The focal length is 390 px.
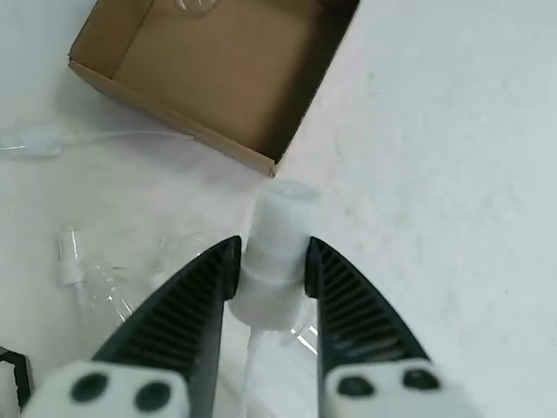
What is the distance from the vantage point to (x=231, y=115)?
0.319 m

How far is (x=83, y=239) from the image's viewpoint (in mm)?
302

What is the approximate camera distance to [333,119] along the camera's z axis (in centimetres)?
32.3

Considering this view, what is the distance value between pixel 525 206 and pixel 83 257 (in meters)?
0.350

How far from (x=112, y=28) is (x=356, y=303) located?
0.290 metres

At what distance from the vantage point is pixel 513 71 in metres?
0.338

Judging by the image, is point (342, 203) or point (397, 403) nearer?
point (397, 403)

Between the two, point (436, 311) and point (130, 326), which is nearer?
point (130, 326)

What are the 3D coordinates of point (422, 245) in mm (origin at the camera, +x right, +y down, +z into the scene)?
(106, 29, 313)

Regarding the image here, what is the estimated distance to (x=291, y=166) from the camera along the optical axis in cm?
31.6

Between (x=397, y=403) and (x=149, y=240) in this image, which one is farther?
(x=149, y=240)

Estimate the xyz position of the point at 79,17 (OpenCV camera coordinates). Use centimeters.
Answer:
(-17.4, -15.9, 32.6)

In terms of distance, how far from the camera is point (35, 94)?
0.316m

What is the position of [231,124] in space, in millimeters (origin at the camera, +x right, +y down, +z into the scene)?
(-46, -68, 317)

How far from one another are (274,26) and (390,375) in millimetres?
320

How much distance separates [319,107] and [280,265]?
0.716 feet

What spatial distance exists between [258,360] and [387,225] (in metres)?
0.145

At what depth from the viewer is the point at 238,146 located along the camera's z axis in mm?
260

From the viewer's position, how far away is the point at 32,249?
300mm

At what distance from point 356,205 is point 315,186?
0.036 meters

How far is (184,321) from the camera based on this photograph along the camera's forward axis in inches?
3.82
